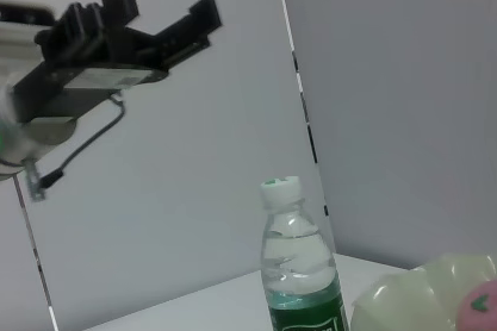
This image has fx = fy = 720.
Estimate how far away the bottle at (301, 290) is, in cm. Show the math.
True size: about 5.6 cm
Opposite edges: (267, 298), (338, 283)
Apparent size = sqrt((338 - 267)^2 + (298 - 283)^2) = 73 px
Distance from the camera = focal length * true size / apparent size = 720 * 5.6 / 73 = 55.2 cm
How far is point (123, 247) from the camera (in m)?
0.943
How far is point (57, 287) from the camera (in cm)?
91.7
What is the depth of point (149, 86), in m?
0.931
